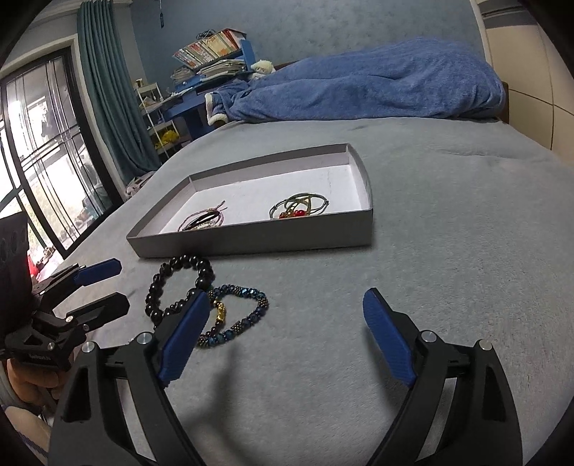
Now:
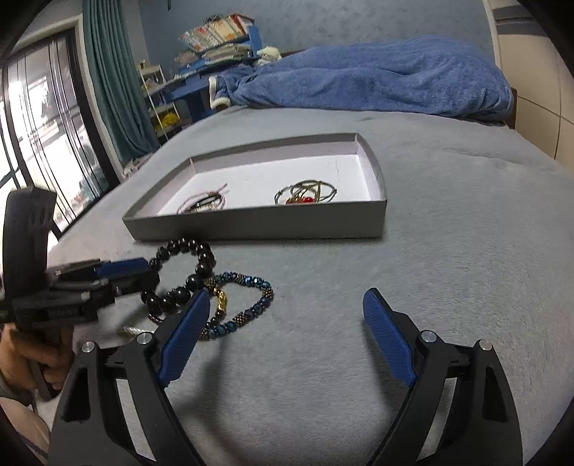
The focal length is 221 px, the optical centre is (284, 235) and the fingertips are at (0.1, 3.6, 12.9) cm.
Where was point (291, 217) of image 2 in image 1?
[285, 230]
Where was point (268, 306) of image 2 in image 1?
[263, 315]
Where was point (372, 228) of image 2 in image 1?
[361, 236]
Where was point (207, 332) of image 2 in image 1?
[208, 340]
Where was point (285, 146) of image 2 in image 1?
[279, 160]
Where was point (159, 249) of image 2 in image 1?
[162, 265]
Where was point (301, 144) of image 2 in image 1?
[295, 158]
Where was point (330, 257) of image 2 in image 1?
[322, 266]
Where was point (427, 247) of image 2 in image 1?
[418, 251]
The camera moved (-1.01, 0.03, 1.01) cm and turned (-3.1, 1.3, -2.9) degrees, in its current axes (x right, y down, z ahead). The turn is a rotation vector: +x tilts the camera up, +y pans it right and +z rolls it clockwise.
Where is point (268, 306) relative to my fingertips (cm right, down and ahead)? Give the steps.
In image 1: (263, 315)
Lens distortion: small
Without the rotation = (263, 315) rotated by (3.1, -1.3, 2.9) degrees = (255, 301)
Shift in x = 255 − 268 = -13 px
Pixels from centre = 255 − 284 = -29 px
Depth = (focal length × move right − pixels from centre × move ahead) ÷ shift = (221 × (-1.01) − (-29) × 1.01) ÷ (-13) = (-223.21 − (-29.29)) ÷ (-13) = -193.92 ÷ (-13) = 14.9 cm
Right of the camera ≈ -1.1 cm
Down from the camera ≈ 5.0 cm
From the fingertips = (right, down, depth) − fingertips = (-1.1, 5.0, 14.9) − (0.1, 3.6, 12.9) = (-1.2, 1.4, 2.0) cm
Would closing now pinch that exact spot? no
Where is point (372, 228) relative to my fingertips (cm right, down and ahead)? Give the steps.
In image 1: (361, 236)
Lens distortion: too large to triangulate
Depth ≈ 16.9 cm
Right of the camera ≈ 7.1 cm
Down from the camera ≈ -0.6 cm
From the fingertips = (right, down, depth) − fingertips = (7.1, -0.6, 16.9) − (0.1, 3.6, 12.9) = (7.0, -4.2, 4.0) cm
Would closing now pinch that exact spot? no
